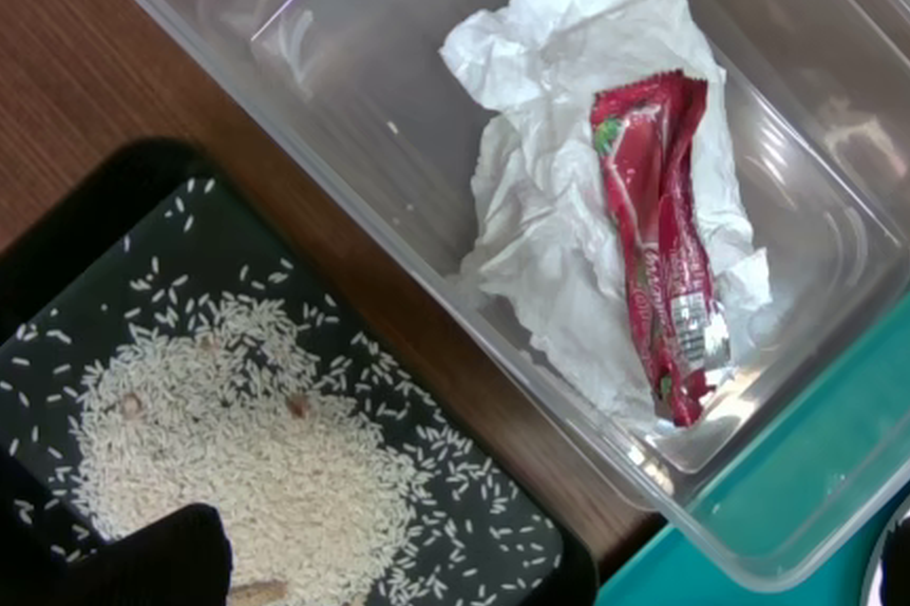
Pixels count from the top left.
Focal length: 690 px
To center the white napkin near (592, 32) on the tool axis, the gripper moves fourteen millimetres to the right and forty-seven millimetres up.
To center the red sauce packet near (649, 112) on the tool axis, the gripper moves thirty-six millimetres to the right and twenty millimetres up.
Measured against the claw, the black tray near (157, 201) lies left.
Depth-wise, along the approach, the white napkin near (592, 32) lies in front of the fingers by two hundred forty-one millimetres.
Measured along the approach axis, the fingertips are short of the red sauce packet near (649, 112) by two hundred six millimetres.
